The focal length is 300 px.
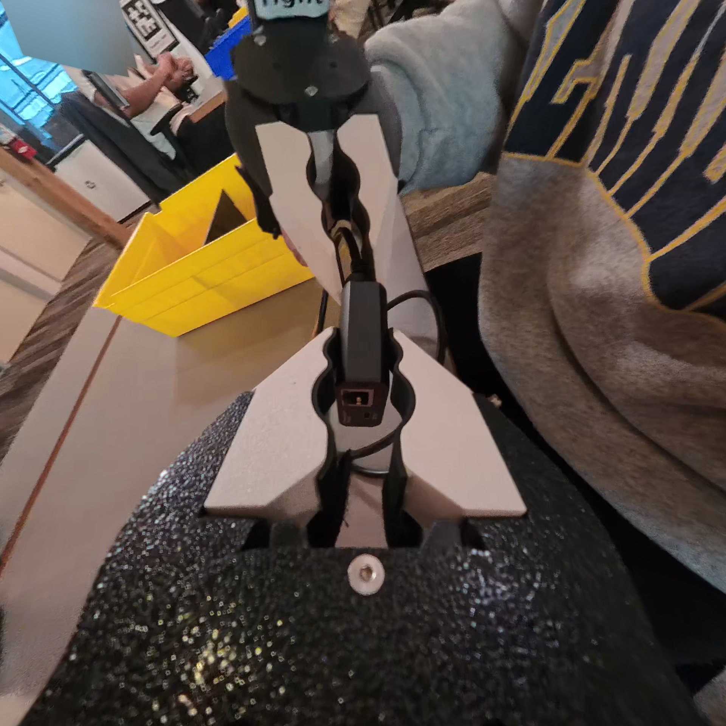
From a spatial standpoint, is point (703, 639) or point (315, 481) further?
point (703, 639)

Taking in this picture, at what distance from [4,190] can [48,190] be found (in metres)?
1.73

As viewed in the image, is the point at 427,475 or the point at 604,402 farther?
the point at 604,402

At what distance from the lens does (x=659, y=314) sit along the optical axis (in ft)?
0.54

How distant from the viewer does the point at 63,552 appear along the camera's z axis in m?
0.34

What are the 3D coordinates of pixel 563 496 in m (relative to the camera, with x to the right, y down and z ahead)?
(0.043, 0.029, 0.066)

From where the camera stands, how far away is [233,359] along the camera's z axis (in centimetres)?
38.4

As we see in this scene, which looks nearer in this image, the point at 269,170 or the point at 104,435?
the point at 269,170

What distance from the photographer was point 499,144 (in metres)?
0.29

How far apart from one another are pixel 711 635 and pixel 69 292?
482.3 centimetres

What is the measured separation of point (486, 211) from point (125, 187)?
4.29 meters

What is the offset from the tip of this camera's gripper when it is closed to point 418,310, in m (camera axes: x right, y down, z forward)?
(0.053, -0.036, 0.141)

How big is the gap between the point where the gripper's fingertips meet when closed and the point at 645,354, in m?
0.17

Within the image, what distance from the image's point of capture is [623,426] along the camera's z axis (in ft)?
0.64

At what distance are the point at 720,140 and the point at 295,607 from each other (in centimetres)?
23.8

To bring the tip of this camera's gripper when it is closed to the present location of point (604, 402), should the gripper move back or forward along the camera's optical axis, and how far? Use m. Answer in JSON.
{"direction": "forward", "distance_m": 0.053}

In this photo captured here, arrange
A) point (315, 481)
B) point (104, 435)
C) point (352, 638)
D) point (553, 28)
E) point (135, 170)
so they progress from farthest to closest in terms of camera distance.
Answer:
point (135, 170) > point (104, 435) > point (553, 28) > point (315, 481) > point (352, 638)

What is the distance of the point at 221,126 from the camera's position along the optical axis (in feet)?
5.22

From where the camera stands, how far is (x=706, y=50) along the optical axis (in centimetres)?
14.0

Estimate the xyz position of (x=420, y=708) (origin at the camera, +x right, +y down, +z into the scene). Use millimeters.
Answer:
(7, 43, 38)

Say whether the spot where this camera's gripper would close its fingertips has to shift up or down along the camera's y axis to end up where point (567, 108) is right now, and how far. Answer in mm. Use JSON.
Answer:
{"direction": "up", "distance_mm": 165}

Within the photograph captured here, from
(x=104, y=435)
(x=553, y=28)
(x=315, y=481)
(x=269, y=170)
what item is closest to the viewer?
(x=315, y=481)

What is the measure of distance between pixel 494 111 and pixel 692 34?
143 mm

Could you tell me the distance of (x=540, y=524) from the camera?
0.06 meters

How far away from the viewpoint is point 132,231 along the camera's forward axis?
3.49 m

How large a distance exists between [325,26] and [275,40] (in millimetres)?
31

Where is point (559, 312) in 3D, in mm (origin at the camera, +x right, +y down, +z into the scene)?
(148, -38, 228)
